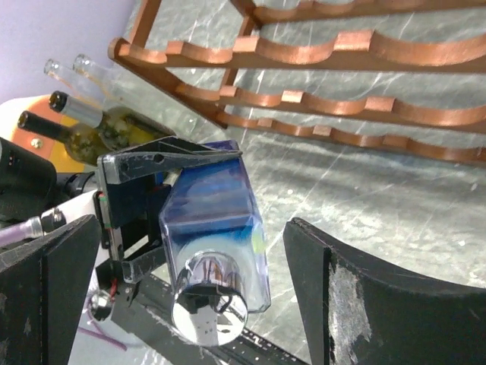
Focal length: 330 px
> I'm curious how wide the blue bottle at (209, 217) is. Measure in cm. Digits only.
6
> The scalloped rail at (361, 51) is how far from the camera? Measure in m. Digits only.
0.23
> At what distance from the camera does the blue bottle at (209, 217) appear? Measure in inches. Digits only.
8
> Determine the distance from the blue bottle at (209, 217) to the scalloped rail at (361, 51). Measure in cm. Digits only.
16
